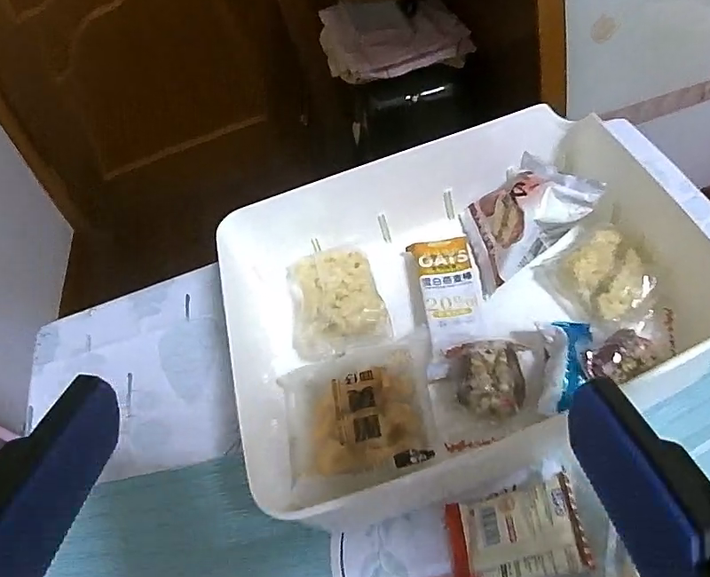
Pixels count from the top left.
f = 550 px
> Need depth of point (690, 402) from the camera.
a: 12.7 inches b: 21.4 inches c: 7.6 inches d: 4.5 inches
a
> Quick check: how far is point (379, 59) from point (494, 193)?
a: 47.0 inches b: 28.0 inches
b
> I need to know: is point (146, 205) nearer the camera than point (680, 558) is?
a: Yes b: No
b
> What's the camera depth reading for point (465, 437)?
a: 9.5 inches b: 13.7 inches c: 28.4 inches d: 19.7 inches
b
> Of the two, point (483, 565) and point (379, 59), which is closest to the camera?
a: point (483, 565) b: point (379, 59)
a
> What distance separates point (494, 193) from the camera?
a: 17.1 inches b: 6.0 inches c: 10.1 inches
a
